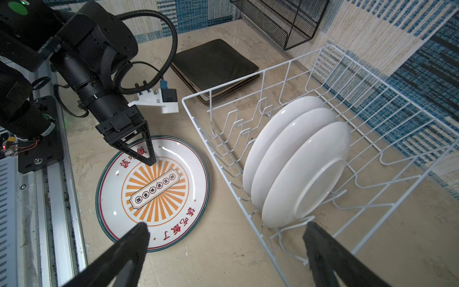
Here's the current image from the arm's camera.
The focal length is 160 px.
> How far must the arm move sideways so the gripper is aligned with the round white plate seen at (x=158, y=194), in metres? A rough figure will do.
0.13 m left
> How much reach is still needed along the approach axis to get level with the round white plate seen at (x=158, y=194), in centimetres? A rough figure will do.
approx. 19 cm
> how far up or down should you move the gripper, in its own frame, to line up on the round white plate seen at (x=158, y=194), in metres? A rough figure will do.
0.15 m down
